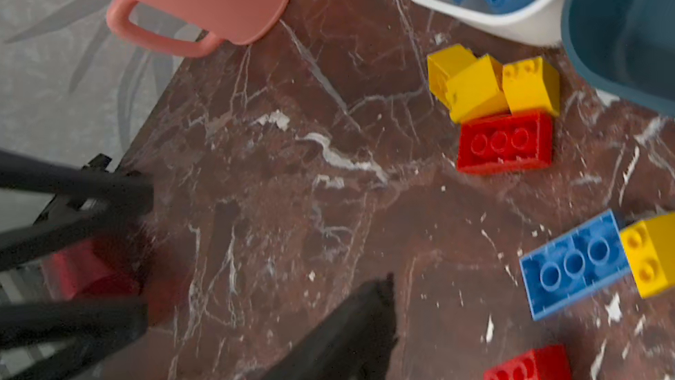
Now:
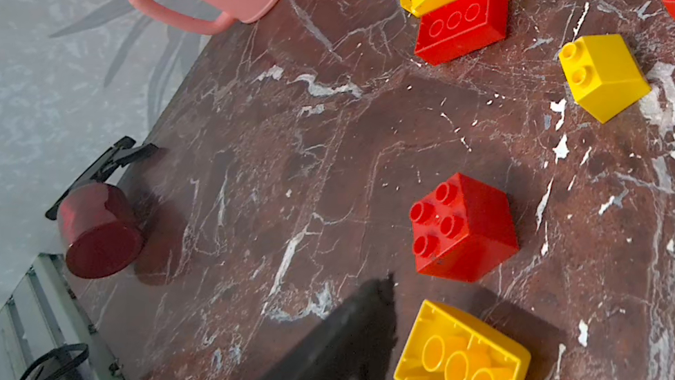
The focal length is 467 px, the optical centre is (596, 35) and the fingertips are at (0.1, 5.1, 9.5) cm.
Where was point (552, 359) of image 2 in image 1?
out of view
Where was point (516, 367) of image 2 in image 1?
out of view
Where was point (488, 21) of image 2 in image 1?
[538, 155]
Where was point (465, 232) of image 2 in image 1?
out of view
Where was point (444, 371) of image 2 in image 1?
out of view
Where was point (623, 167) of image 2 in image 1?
out of view
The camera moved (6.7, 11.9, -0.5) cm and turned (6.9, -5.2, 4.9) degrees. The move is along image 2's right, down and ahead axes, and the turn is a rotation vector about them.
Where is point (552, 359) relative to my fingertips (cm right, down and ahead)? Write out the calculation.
Same point in image 1: out of view, so can't triangulate
Estimated depth ≈ 20.5 cm
Right of the camera ≈ -1.9 cm
Down from the camera ≈ 13.3 cm
Offset = (right, down, depth) - fingertips = (-1.9, 13.3, 20.5) - (0.1, 5.1, 9.5) = (-2.0, 8.2, 11.0) cm
Between the fingers? no
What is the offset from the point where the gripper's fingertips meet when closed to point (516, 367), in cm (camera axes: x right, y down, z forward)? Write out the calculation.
Same point in image 1: out of view, so can't triangulate
Estimated depth ≈ 19.1 cm
Right of the camera ≈ -3.3 cm
Down from the camera ≈ 12.6 cm
Offset = (right, down, depth) - fingertips = (-3.3, 12.6, 19.1) - (0.1, 5.1, 9.5) = (-3.4, 7.5, 9.6) cm
Between the fingers? no
